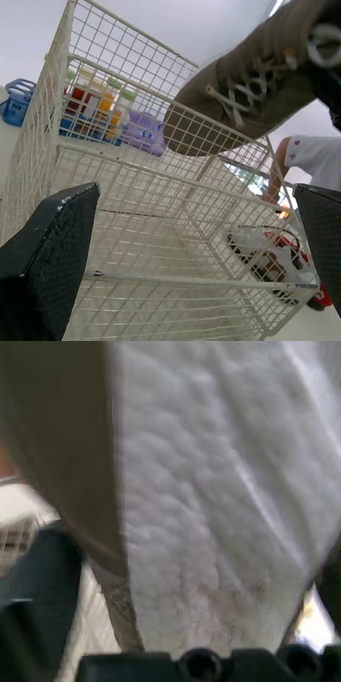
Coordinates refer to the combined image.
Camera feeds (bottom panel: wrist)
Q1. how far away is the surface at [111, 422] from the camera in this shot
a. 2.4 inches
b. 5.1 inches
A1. a.

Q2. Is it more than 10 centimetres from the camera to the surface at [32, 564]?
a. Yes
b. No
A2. b.

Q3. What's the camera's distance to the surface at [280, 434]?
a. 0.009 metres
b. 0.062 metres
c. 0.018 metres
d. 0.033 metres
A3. b.

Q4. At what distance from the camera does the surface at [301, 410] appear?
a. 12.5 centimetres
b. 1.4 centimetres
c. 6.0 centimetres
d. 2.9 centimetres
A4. c.

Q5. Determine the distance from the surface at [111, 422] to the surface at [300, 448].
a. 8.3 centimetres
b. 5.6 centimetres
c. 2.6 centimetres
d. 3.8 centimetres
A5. d.

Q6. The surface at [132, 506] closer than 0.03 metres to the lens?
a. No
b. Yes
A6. a.

